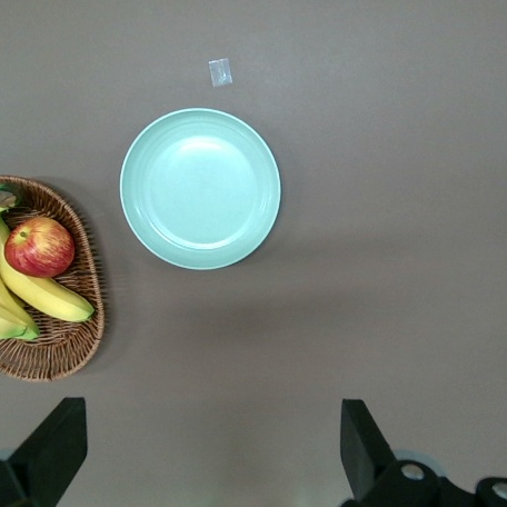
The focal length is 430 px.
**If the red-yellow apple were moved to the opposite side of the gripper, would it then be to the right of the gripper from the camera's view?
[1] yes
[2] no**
1

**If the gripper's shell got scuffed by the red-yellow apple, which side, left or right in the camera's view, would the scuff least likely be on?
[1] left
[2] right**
2

